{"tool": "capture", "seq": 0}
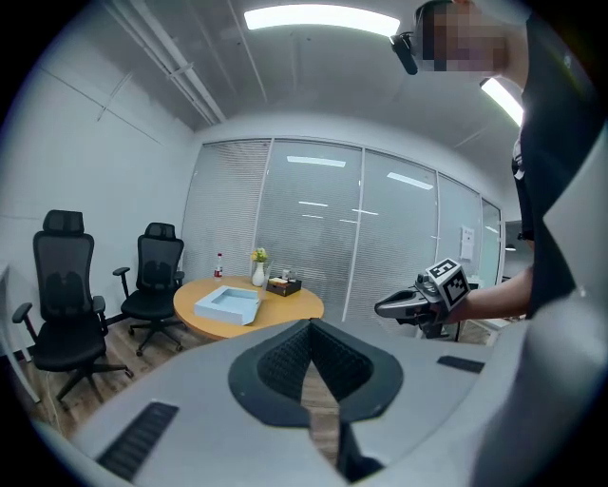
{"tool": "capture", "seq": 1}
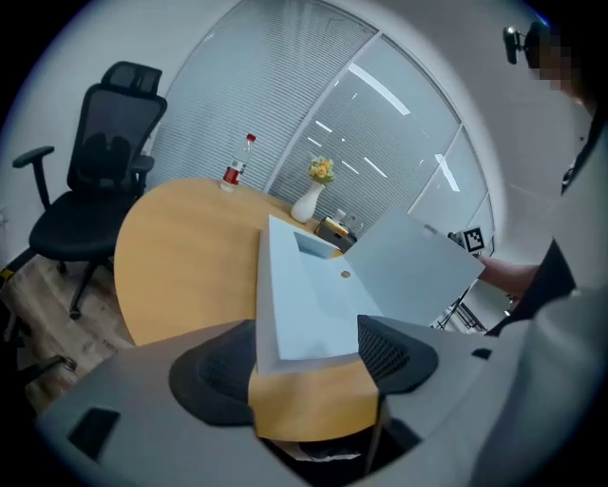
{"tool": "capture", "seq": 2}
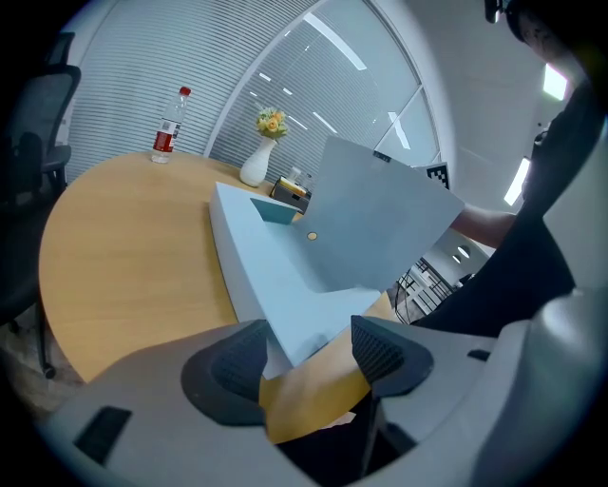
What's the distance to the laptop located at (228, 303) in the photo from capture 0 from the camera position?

0.74 metres

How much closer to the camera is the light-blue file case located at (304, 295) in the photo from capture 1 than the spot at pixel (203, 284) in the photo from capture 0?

0.76 metres

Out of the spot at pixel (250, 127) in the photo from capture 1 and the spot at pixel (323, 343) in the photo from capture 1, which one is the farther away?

the spot at pixel (250, 127) in the photo from capture 1

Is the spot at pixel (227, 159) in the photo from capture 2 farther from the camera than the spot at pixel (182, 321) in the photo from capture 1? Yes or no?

yes

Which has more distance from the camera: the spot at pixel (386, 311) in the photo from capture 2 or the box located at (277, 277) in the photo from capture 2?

the spot at pixel (386, 311) in the photo from capture 2

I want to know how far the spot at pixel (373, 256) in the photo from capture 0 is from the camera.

1.47 metres

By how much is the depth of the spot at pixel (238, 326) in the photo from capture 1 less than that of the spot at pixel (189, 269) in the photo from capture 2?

0.07 metres

